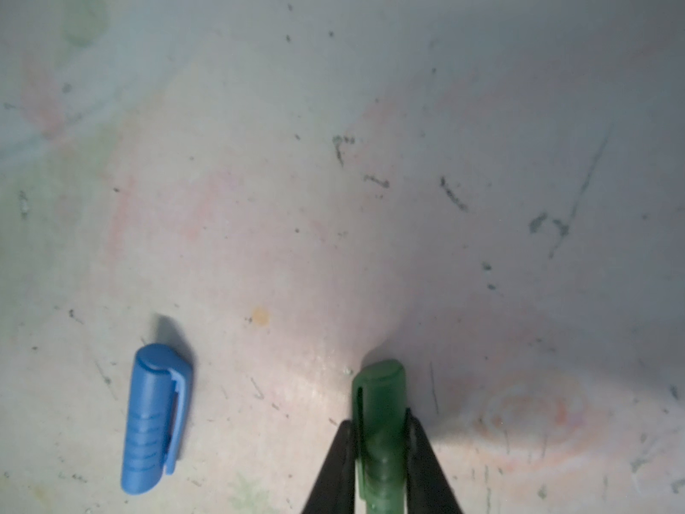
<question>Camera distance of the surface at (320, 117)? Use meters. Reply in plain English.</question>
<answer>Looking through the camera, the surface at (320, 117) is about 0.076 m away.</answer>
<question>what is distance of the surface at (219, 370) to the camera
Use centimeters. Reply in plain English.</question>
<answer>From the viewpoint of this photo, the surface at (219, 370) is 10.5 cm away.</answer>
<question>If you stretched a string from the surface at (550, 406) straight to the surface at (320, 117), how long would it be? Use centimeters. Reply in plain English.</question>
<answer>As the crow flies, the surface at (550, 406) to the surface at (320, 117) is 10.1 cm.</answer>
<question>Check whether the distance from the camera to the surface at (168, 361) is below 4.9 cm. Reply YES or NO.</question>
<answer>NO</answer>
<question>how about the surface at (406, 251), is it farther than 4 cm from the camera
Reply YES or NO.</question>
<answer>YES</answer>
